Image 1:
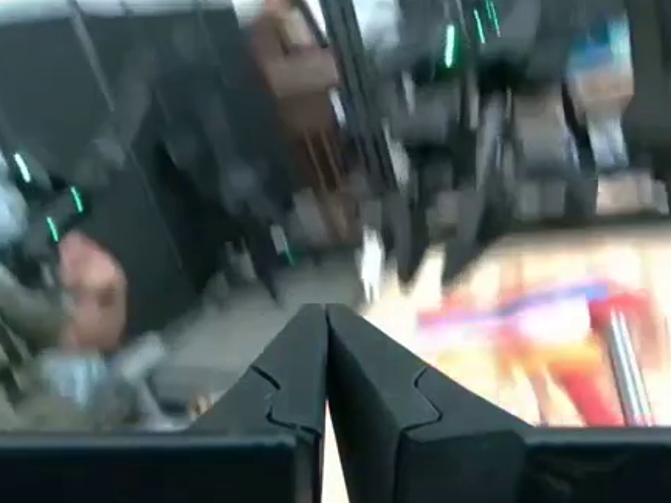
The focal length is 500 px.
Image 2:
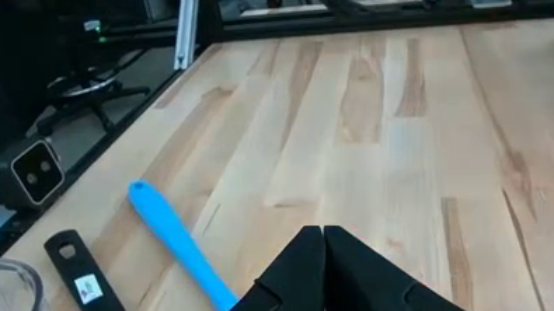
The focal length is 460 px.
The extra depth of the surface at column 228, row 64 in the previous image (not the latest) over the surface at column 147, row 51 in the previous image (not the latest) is 45 centimeters.
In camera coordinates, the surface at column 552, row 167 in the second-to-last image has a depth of 37 centimeters.
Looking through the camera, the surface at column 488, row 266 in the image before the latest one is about 68 centimeters away.
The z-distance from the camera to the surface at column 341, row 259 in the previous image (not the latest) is 85 centimeters.
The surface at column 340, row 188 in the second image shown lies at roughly 35 centimeters from the camera.
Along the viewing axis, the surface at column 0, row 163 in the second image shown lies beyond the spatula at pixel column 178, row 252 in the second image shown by 5 centimeters.
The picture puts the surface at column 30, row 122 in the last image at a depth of 261 centimeters.
